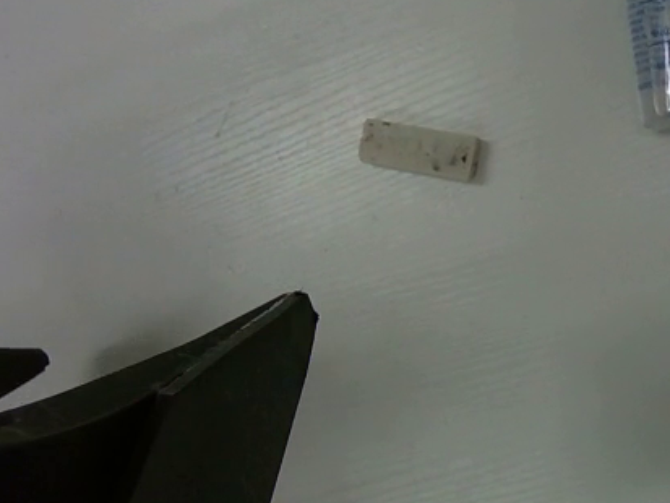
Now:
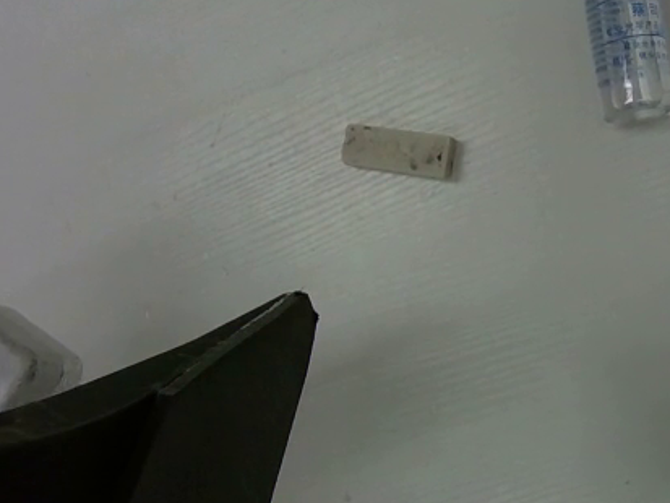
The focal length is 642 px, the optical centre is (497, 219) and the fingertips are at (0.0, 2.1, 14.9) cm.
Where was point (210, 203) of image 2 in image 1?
[214, 197]
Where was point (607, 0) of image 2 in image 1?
out of view
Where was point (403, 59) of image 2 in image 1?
[426, 50]
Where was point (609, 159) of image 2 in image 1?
[645, 167]
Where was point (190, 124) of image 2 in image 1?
[194, 111]
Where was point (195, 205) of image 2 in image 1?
[198, 198]
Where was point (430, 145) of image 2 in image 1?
[454, 145]
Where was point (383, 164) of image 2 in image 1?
[403, 164]
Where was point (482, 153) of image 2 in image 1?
[510, 154]
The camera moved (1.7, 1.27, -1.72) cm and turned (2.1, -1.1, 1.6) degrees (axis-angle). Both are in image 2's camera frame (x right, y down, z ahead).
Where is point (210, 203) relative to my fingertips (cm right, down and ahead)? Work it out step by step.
Same point in image 1: (214, 197)
Lens distortion: small
Without the rotation = (214, 197) rotated by (-2.1, 1.1, -1.6) degrees = (229, 228)
Disparity in y = 228 − 203 = 25 px
Pixels from centre = 228 − 219 = 9 px
Depth = (focal length × move down − pixels from centre × move ahead) ÷ disparity = (642 × 1.27 − 9 × (-1.72)) ÷ 25 = (815.34 − (-15.48)) ÷ 25 = 830.82 ÷ 25 = 33.2 cm
Right of the camera ≈ -15.0 cm
Down from the camera ≈ -0.8 cm
Offset = (right, down, depth) − fingertips = (-15.0, -0.8, 33.2) − (0.0, 2.1, 14.9) = (-15.0, -2.9, 18.3) cm
Between the fingers? no
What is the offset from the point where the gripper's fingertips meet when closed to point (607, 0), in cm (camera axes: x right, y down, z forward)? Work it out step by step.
Same point in image 1: out of view, so can't triangulate
Depth ≈ 27.0 cm
Right of the camera = (x − centre x) × depth ÷ focal length = (607 − 497) × 27.0 ÷ 642 = 4.6 cm
Down from the camera = (y − centre y) × depth ÷ focal length = (0 − 219) × 27.0 ÷ 642 = -9.2 cm
Offset = (right, down, depth) − fingertips = (4.6, -9.2, 27.0) − (0.0, 2.1, 14.9) = (4.6, -11.3, 12.1) cm
Between the fingers? no
